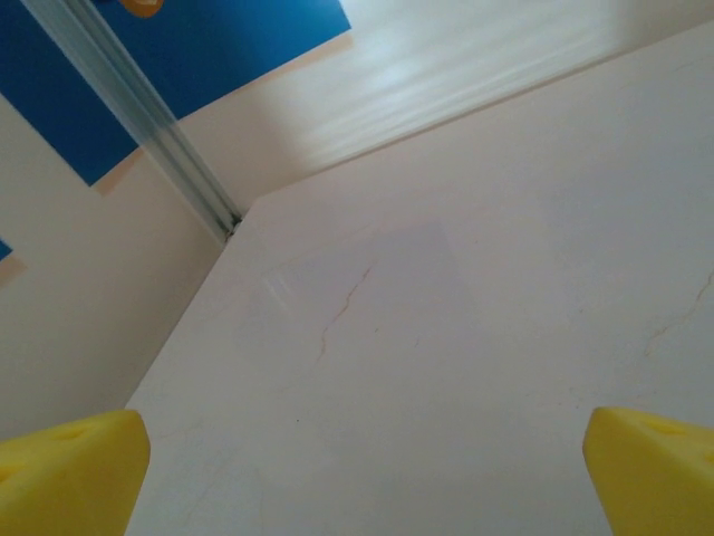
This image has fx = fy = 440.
Seen from the camera, of pixel x=494, y=103 and pixel x=441, y=183 the further one is pixel x=494, y=103.
Relative to the camera, pixel x=503, y=436 sits at a depth of 19 centimetres.
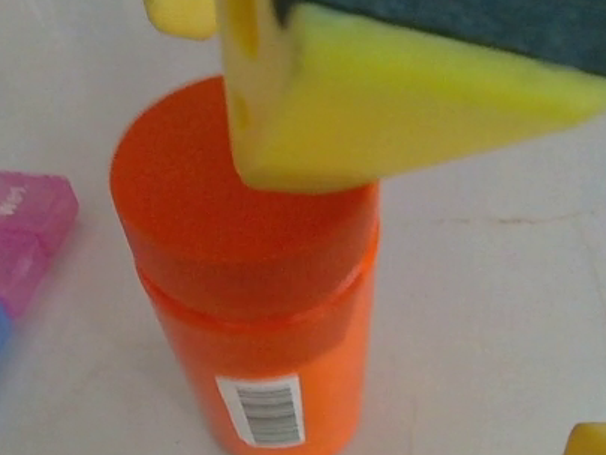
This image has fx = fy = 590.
Seen from the camera, of pixel x=189, y=60 and pixel x=448, y=304 the further one is pixel x=189, y=60.
Relative to the camera, pixel x=165, y=101 sits at a depth of 12 centimetres.
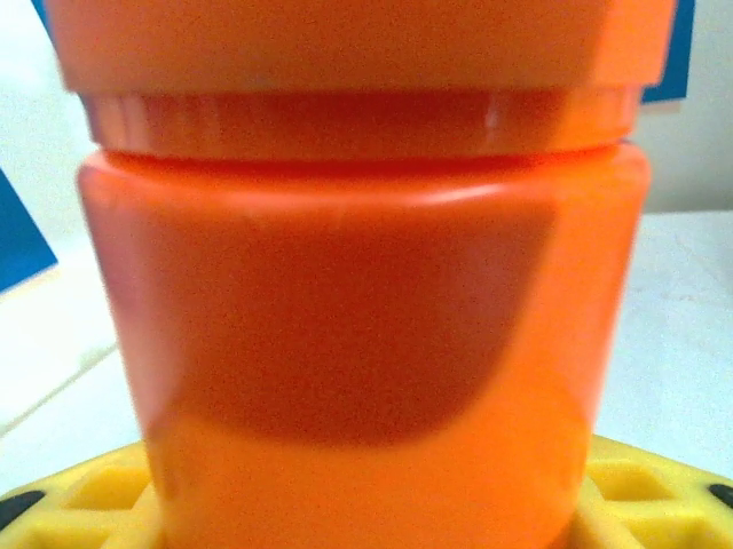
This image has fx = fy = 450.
Seen from the camera, of pixel x=688, y=105 and pixel x=220, y=494 the further one is pixel x=688, y=105.
Relative to the camera, pixel x=534, y=203 sits at a depth of 5 centimetres.
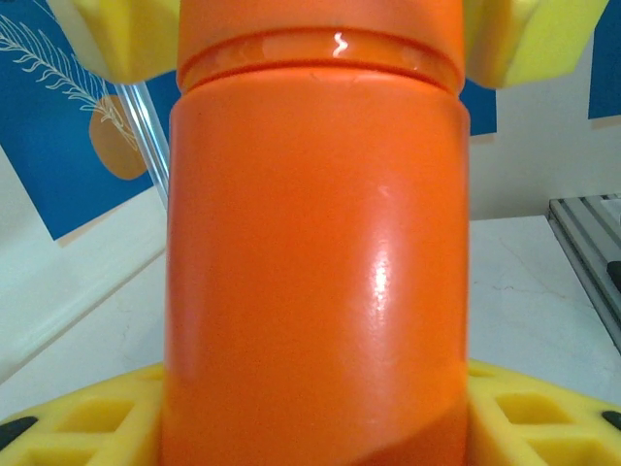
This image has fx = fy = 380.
Seen from the camera, of pixel x=306, y=363 and pixel x=0, y=201 the further one is pixel x=0, y=201.
Relative to the camera, pixel x=61, y=362 sits at a depth of 51 centimetres.
